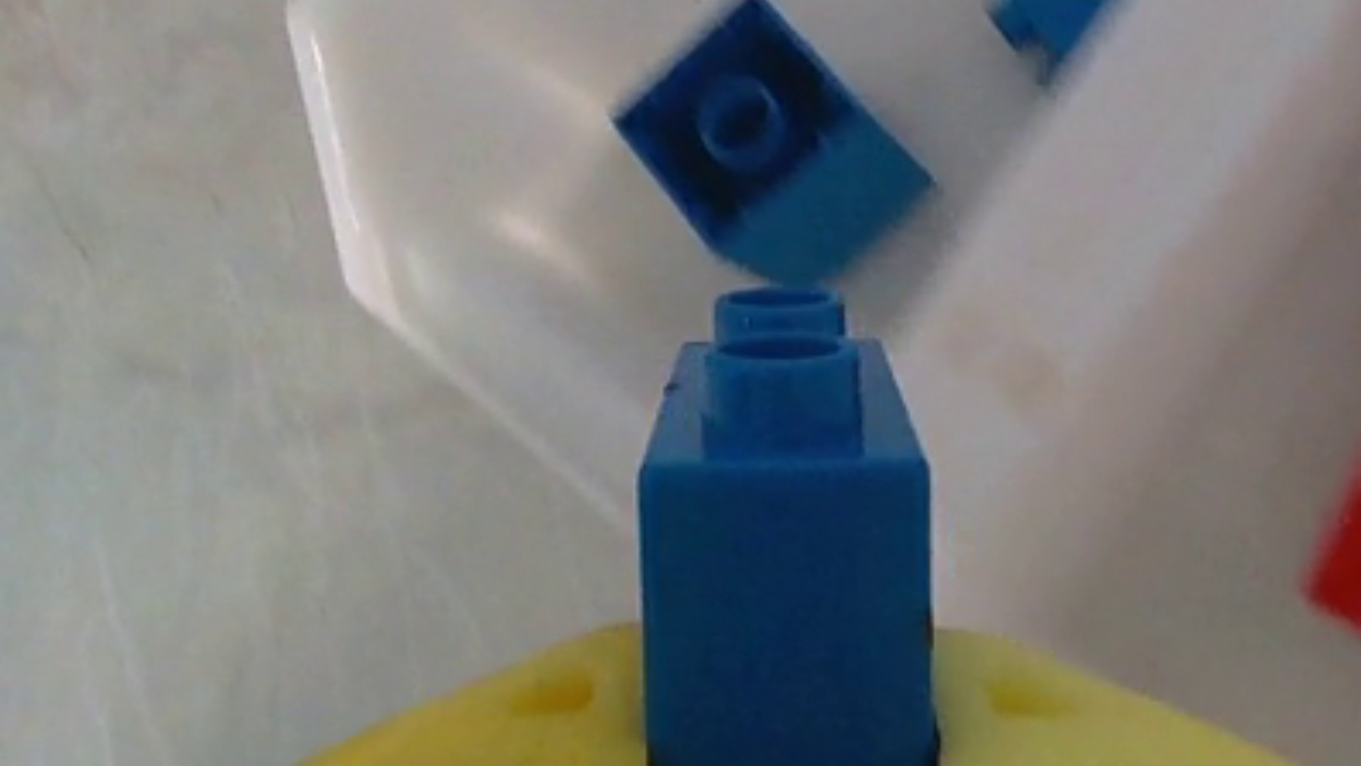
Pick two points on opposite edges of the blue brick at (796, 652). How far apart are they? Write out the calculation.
Real size ~ 1.6 cm
Endpoints: (644, 657), (931, 648)
Size in the image = sqrt((931 - 644)**2 + (657 - 648)**2) = 287 px
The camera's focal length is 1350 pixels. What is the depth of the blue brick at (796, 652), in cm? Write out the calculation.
Depth = focal length * real size / size in the image = 1350 * 1.6 / 287 = 7.5 cm
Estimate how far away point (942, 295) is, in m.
0.153
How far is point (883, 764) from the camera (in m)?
0.072
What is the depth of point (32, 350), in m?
0.318
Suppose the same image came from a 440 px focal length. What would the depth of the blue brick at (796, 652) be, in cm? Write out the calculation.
Depth = focal length * real size / size in the image = 440 * 1.6 / 287 = 2.5 cm
